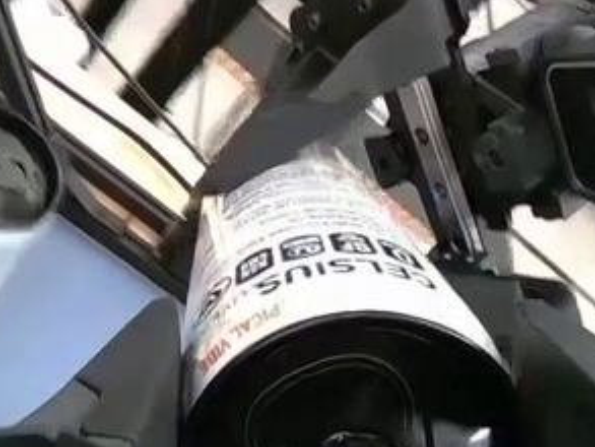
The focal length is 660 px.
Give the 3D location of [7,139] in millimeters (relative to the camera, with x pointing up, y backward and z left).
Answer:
(29, -225, 101)

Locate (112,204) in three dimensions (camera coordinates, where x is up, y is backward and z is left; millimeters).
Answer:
(19, -628, 177)

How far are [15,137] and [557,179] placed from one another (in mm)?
187

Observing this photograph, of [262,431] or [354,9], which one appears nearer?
[262,431]

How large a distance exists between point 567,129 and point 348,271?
13.8 cm

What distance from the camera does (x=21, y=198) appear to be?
0.712ft

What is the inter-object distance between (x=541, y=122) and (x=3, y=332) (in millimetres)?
435

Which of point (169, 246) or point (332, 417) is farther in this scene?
point (169, 246)

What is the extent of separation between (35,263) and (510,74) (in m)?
0.45

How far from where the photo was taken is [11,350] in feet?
1.64

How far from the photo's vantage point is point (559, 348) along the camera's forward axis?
0.09 metres

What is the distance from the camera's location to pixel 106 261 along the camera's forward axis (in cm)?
59.7

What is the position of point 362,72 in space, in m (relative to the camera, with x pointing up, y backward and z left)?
(0.042, -0.180, -0.018)

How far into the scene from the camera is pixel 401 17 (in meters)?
0.18

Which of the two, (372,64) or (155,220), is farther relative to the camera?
(155,220)

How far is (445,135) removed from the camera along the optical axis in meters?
0.23

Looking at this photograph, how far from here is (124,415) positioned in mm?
68

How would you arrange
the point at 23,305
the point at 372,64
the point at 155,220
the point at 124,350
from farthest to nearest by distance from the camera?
the point at 155,220
the point at 23,305
the point at 372,64
the point at 124,350

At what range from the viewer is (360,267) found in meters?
0.10

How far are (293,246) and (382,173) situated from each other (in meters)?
0.14

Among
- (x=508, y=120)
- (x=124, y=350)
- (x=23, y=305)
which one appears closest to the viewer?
(x=124, y=350)

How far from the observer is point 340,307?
8.7 cm
